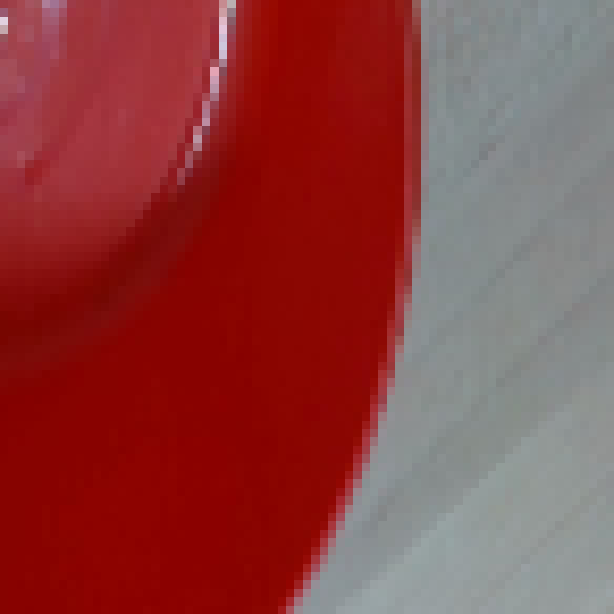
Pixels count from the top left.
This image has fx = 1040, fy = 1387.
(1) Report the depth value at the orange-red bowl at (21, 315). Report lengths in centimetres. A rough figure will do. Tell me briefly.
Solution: About 14 cm.
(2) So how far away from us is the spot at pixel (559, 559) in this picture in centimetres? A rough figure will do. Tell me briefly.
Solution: Around 17 cm.
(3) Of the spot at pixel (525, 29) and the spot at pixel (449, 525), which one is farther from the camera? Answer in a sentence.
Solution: The farther one is the spot at pixel (449, 525).
